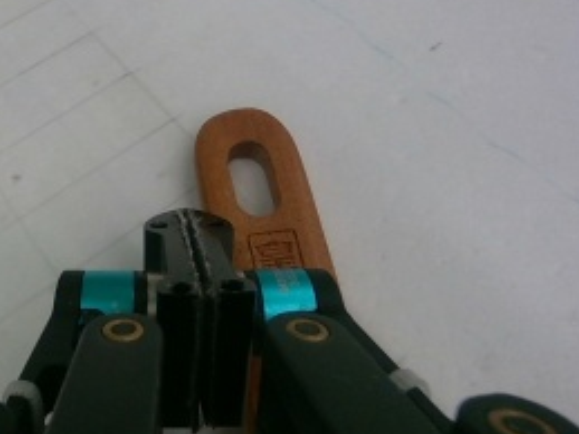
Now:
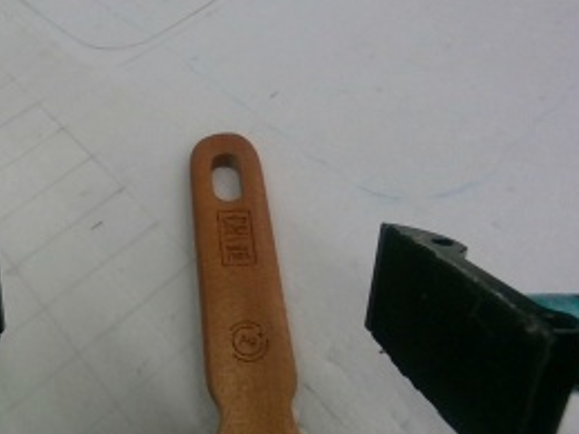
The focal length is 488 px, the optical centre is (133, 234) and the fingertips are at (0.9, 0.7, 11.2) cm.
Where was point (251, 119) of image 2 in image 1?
[404, 81]
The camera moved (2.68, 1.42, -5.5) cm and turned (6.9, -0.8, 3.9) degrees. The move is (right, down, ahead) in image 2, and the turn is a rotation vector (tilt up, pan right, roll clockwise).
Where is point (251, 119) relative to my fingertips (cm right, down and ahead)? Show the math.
In image 1: (404, 81)
Lens distortion: small
Corrected for the turn = (404, 81) rotated by (-6.9, 0.8, -3.9) degrees = (395, 125)
Disparity in x = 395 − 251 = 144 px
Pixels from centre = 395 − 133 = 262 px
Depth = (focal length × move right − pixels from centre × move ahead) ÷ disparity = (488 × 2.68 − 262 × (-5.5)) ÷ 144 = (1307.84 − (-1441)) ÷ 144 = 2748.84 ÷ 144 = 19.1 cm
Right of the camera = (x − centre x) × depth ÷ focal length = (251 − 133) × 19.1 ÷ 488 = 4.6 cm
Down from the camera = (y − centre y) × depth ÷ focal length = (119 − 234) × 19.1 ÷ 488 = -4.5 cm
Offset = (right, down, depth) − fingertips = (4.6, -4.5, 19.1) − (0.9, 0.7, 11.2) = (3.7, -5.2, 7.9) cm
Would closing now pinch that exact spot? no
